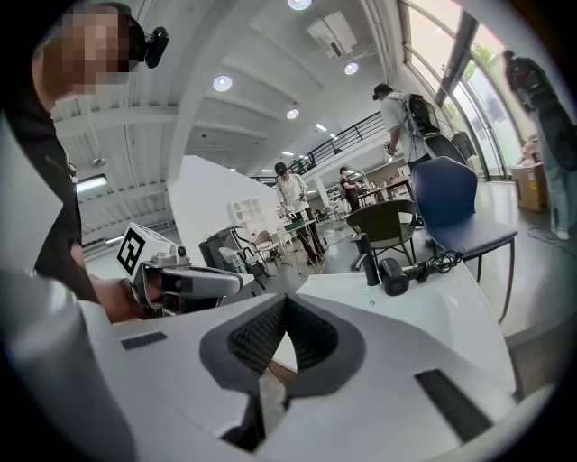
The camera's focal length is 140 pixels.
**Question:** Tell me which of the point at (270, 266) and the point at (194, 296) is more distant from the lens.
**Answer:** point at (270, 266)

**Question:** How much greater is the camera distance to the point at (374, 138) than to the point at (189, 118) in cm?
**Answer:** 307

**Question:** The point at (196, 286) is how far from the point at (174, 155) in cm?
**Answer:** 262

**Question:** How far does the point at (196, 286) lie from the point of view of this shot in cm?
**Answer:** 14

